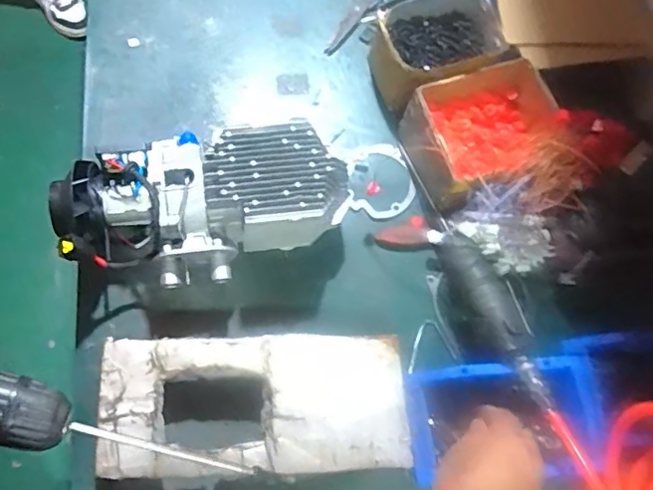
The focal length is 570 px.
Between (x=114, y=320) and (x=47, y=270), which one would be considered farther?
(x=47, y=270)

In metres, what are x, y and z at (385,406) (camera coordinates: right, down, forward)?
(0.058, 0.170, 0.612)

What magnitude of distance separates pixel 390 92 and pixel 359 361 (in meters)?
0.363

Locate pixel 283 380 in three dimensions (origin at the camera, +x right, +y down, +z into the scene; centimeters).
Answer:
(-5.0, 14.7, 61.7)

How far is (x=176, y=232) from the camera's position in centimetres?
61.3

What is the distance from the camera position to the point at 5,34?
5.117ft

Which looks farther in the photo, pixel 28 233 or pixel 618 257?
pixel 28 233

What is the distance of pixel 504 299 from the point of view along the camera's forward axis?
637mm

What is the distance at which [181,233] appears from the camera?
0.613 metres

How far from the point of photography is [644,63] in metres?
0.744

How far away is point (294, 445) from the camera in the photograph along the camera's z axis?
59.5 cm

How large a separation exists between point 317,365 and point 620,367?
1.161 feet

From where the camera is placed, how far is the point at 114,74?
0.753m

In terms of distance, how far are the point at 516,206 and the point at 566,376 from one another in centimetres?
18.8

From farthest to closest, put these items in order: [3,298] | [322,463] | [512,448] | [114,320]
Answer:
[3,298] → [114,320] → [322,463] → [512,448]

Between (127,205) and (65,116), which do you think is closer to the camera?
(127,205)

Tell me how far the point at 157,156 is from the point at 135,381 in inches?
9.72

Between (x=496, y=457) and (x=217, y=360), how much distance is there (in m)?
0.289

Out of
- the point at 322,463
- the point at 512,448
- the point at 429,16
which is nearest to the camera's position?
the point at 512,448

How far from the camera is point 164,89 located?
2.522ft

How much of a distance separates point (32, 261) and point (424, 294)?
1124 mm

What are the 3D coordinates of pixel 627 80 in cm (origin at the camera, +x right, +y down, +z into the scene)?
(37.3, -20.8, 76.0)

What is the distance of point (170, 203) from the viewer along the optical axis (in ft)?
1.957
